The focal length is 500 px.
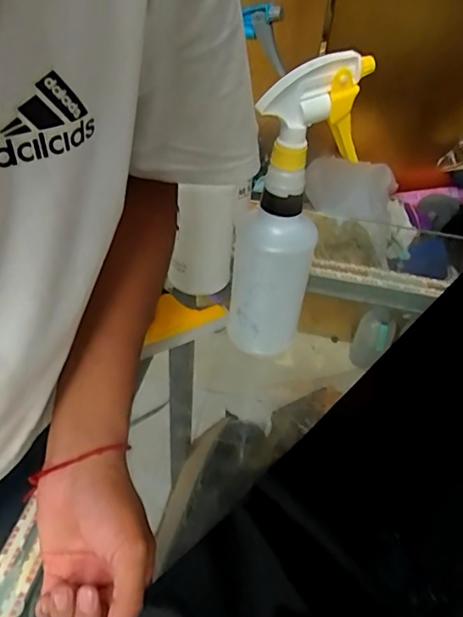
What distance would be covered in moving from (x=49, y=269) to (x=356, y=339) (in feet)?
5.239

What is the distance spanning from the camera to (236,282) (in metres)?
0.554

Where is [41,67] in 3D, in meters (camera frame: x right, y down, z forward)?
(-0.084, -0.107, 0.219)

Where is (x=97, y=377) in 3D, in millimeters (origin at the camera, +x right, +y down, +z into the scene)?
(-105, 54, 388)

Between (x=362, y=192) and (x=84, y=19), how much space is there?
1676 millimetres

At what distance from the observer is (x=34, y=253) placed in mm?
268

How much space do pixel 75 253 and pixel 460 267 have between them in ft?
5.652

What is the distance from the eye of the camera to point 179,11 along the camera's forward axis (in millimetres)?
266

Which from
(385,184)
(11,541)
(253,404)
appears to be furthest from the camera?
(385,184)

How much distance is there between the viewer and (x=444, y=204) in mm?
1903

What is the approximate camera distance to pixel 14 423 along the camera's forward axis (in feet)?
1.099

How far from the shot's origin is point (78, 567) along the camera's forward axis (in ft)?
1.237

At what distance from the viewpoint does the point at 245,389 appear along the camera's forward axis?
5.334ft

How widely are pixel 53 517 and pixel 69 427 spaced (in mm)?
67

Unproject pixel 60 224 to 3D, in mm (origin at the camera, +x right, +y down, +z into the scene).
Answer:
(-94, -46, 272)

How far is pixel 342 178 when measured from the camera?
67.94 inches

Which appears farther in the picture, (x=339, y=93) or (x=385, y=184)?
(x=385, y=184)

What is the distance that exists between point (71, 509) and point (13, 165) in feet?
0.802

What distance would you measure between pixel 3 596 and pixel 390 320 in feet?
4.578

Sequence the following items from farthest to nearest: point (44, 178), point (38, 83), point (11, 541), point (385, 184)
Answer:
point (385, 184) > point (11, 541) > point (44, 178) > point (38, 83)

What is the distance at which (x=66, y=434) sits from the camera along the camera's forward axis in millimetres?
375

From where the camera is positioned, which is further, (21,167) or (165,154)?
(165,154)

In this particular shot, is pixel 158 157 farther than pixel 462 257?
No
